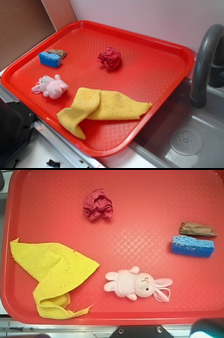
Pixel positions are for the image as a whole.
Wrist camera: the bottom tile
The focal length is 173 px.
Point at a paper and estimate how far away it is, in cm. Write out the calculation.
Position in the image: (97, 205)
Opposite edges: (83, 206), (111, 202)
Apparent size = √((111 − 83)² + (206 − 202)²) = 28 px
Physical size ≈ 5.0 cm
Distance from the camera = focal length × physical size ÷ apparent size = 173 × 5.0 ÷ 28 = 30.9 cm
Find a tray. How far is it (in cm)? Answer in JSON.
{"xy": [124, 316], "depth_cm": 27.3}
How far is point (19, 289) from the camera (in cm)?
28.4
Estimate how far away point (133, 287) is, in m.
0.268
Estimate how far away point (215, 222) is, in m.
0.306
